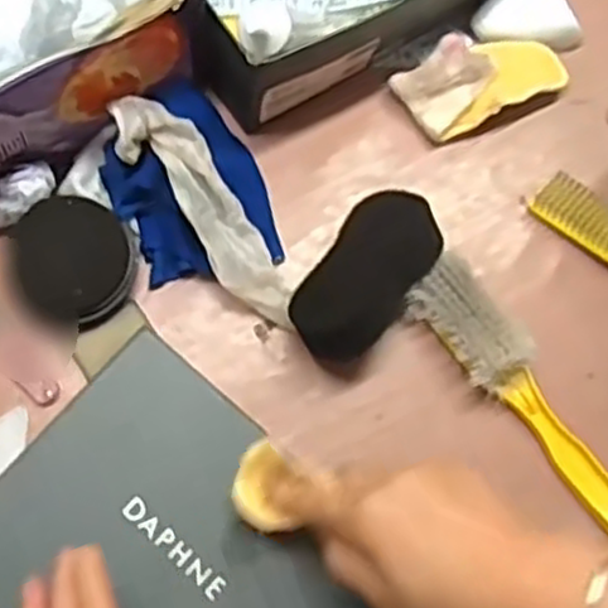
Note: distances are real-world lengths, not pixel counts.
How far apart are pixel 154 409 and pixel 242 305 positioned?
0.14 m

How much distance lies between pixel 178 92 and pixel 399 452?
306 mm

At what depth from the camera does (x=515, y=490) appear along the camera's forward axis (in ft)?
2.07

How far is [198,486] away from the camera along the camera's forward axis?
52.1 centimetres

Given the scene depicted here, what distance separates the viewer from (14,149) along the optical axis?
0.60m

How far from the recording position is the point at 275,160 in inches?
27.15

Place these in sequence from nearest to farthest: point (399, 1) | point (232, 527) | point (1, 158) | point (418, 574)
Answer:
point (418, 574) → point (232, 527) → point (1, 158) → point (399, 1)

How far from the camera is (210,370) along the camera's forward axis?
63.8 cm

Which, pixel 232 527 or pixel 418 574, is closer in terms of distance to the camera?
pixel 418 574

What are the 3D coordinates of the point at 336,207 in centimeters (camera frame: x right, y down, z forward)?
(2.3, -7.3, 68.3)

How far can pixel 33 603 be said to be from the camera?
447 mm

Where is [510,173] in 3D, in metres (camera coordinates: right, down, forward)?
(0.155, -0.100, 0.705)

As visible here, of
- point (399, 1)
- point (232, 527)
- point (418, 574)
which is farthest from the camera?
point (399, 1)

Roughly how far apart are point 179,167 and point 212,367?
14.4 cm

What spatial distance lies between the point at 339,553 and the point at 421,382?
21.3 centimetres

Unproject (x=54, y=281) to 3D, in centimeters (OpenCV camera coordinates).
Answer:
(-17.8, -1.6, 63.0)

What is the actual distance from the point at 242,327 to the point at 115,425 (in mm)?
149

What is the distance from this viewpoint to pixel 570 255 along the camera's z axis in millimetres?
681

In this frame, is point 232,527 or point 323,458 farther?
point 323,458

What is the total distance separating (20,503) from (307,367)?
22.4 cm

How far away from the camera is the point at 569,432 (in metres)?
0.64

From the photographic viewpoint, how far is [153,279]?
65.6 centimetres

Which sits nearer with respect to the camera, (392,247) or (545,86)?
(392,247)
